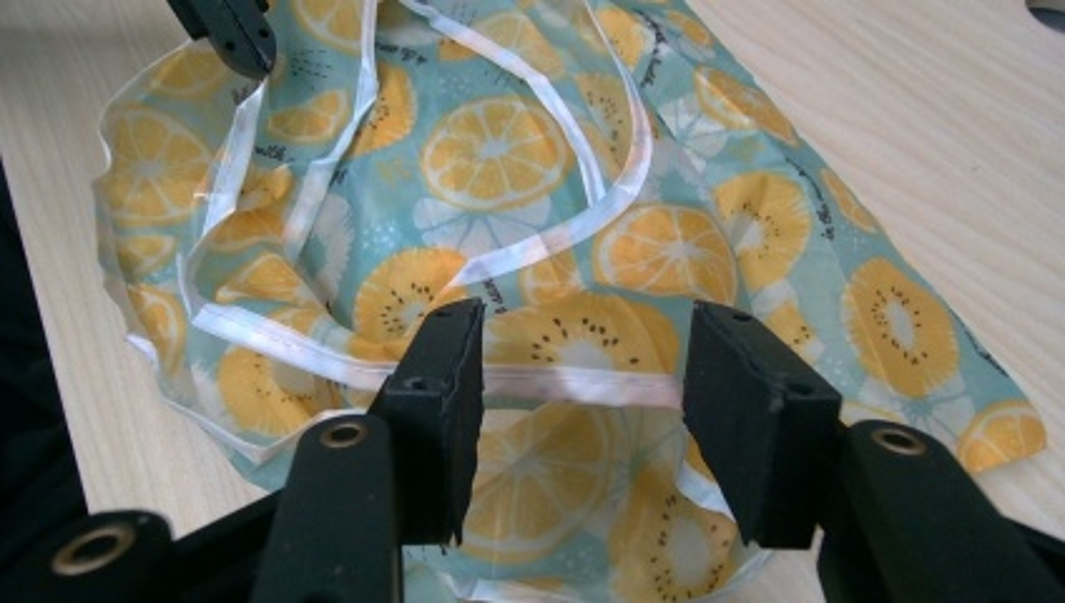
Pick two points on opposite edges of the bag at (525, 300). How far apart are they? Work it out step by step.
Real size ~ 28.0 cm
Endpoints: (116, 300), (940, 300)
Apparent size = 940 - 116 = 824 px
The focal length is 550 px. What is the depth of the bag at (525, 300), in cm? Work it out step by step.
Distance = focal length * real size / apparent size = 550 * 28.0 / 824 = 18.7 cm
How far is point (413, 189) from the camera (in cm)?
17.8
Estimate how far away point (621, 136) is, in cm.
18.4
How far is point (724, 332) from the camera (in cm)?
8.8
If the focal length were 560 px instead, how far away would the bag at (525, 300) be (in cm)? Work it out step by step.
Distance = focal length * real size / apparent size = 560 * 28.0 / 824 = 19.0 cm
